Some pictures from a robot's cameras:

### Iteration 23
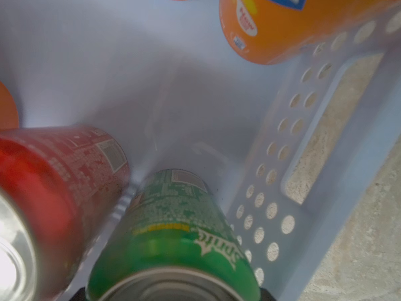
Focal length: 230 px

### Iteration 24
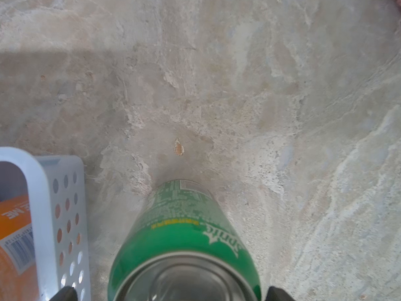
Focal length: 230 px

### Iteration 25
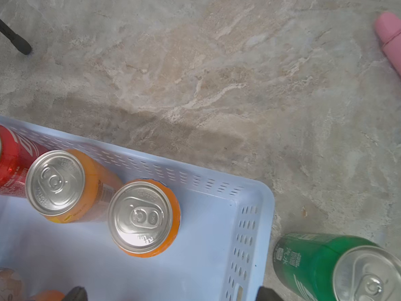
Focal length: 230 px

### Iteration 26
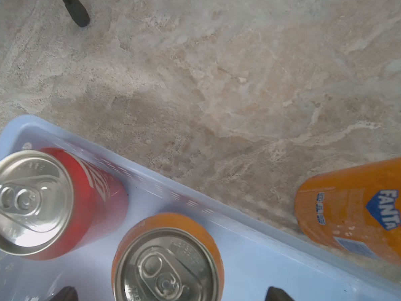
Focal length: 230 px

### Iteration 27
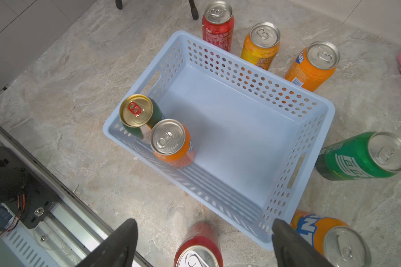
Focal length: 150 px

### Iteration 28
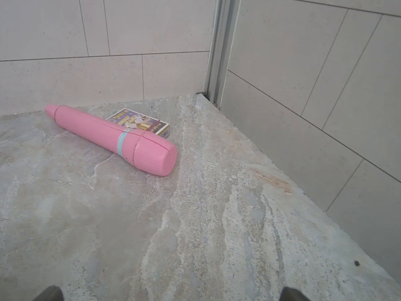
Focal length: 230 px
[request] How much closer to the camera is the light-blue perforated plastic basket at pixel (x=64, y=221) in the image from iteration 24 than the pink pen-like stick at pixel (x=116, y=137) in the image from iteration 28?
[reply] 0.146 metres.
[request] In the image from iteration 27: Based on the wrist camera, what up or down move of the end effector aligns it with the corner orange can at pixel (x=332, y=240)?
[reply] Down by 0.101 metres.
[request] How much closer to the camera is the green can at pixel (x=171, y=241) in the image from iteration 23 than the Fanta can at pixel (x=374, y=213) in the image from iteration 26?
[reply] 0.061 metres.
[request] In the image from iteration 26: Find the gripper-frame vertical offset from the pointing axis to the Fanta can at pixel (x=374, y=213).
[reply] Up by 0.006 metres.
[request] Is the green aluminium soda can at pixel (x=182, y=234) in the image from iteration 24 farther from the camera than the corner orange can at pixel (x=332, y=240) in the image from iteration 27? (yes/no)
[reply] No.
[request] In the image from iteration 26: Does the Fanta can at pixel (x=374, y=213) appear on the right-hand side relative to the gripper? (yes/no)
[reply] Yes.
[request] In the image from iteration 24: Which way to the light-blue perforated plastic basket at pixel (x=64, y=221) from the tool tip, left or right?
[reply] Left.
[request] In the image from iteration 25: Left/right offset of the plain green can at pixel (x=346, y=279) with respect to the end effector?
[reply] Right by 0.130 metres.
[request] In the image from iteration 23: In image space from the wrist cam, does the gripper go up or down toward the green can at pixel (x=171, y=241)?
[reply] Up.
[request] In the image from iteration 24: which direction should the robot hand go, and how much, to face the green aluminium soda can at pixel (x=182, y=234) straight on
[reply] Right by 0.004 metres, up by 0.029 metres.
